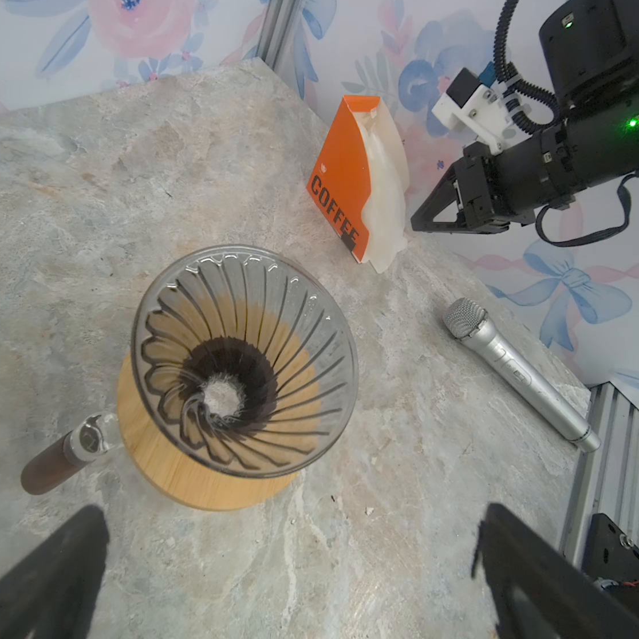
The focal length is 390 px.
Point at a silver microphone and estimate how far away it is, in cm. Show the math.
Position in the image: (469, 322)
Edges: (450, 306), (600, 442)
Apparent span = √((600 − 450)² + (442 − 306)²) = 202 px
Physical span ≈ 23.6 cm
Distance = focal length × physical span / apparent span = 390 × 23.6 / 202 = 45.6 cm
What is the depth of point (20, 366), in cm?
30.2
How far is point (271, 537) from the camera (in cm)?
31.0
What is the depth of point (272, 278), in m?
0.220
